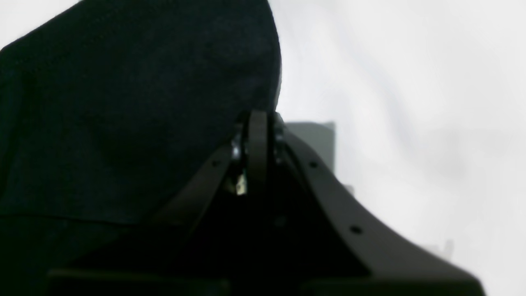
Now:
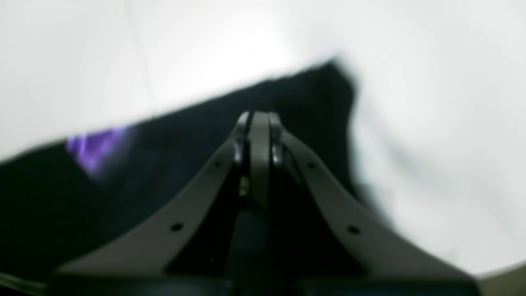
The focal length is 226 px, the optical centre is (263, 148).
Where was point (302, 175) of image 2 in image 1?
on the gripper
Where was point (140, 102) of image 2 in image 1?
out of view
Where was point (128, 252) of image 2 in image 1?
on the gripper
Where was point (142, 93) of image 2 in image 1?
out of view
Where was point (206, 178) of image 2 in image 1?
on the gripper
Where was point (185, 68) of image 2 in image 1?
out of view
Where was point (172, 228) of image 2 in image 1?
on the gripper
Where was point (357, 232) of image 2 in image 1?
on the gripper
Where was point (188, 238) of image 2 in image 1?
on the gripper
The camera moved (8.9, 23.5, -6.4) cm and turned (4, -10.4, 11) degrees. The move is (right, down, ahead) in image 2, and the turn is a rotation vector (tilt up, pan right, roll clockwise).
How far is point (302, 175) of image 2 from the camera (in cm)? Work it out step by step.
Same point in image 1: it moves with the camera, so can't triangulate
Estimated depth ≈ 7.9 cm
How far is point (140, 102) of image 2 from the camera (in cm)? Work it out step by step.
Same point in image 1: out of view, so can't triangulate
Estimated depth ≈ 22.3 cm
